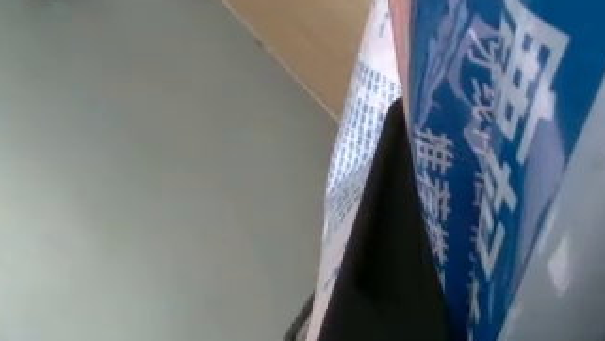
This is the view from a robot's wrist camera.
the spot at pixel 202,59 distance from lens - 1.64 m.
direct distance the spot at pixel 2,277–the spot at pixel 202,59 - 0.87 m.
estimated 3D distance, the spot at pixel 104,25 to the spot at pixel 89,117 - 0.28 m.
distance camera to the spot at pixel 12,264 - 1.89 m.
